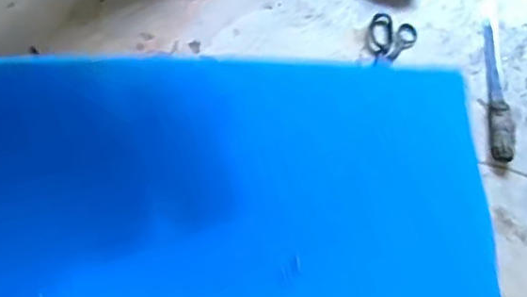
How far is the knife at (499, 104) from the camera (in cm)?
75.7
